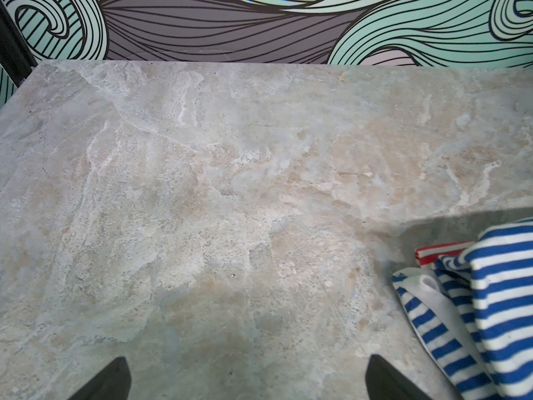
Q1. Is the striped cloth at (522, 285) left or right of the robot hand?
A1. Right.

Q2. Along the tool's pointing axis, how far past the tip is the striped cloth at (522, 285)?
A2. 4 cm.

